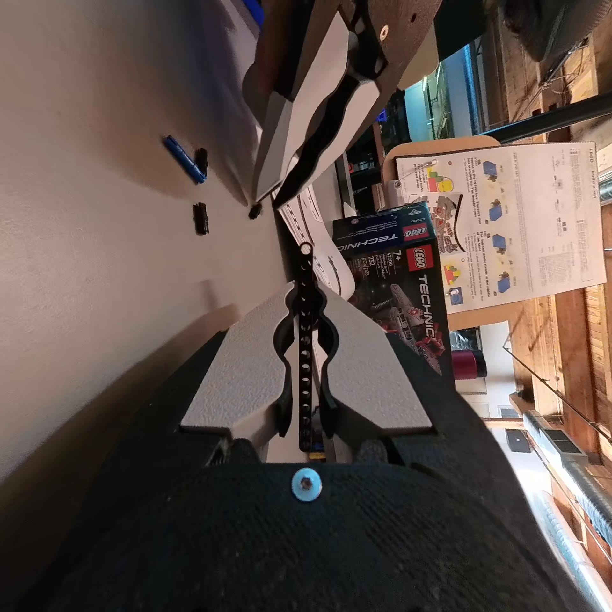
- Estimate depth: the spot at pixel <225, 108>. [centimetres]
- About 17.8cm.
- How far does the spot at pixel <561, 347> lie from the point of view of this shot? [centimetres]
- Its depth is about 441.4cm.
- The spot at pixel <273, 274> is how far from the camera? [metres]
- The depth is 0.207m.
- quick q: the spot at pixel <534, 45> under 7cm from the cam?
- No
